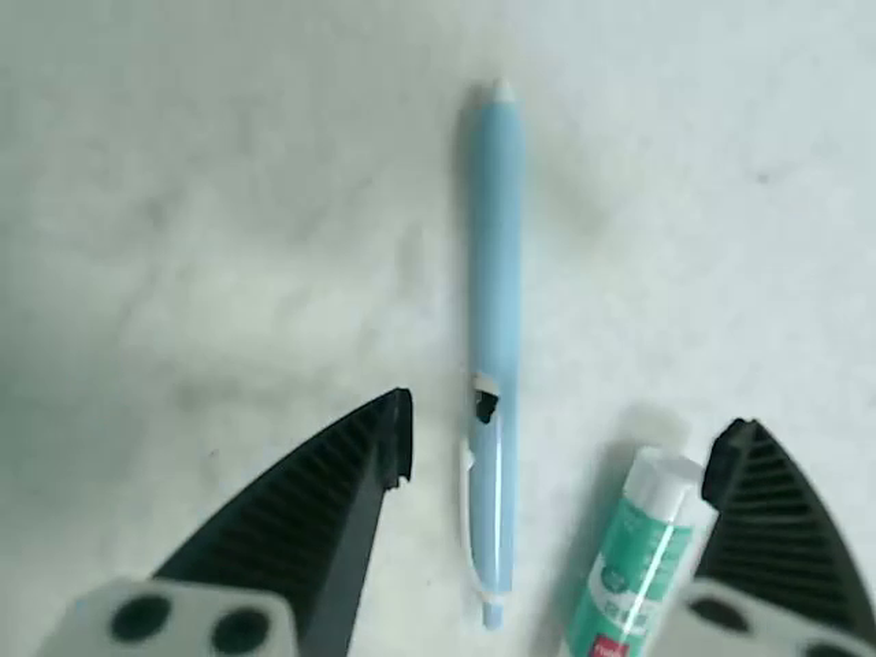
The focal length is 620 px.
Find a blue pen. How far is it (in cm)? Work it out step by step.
Location: (494, 275)
Edges: (486, 627), (496, 86)
Size in the image = √((496 − 486)² + (627 − 86)²) = 541 px
Real size ≈ 16.5 cm
Distance from the camera = focal length × real size / size in the image = 620 × 16.5 / 541 = 18.9 cm
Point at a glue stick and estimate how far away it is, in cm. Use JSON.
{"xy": [639, 555], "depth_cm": 17.9}
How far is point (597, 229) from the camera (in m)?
0.175
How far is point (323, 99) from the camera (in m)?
0.165
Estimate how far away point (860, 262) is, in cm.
18.0
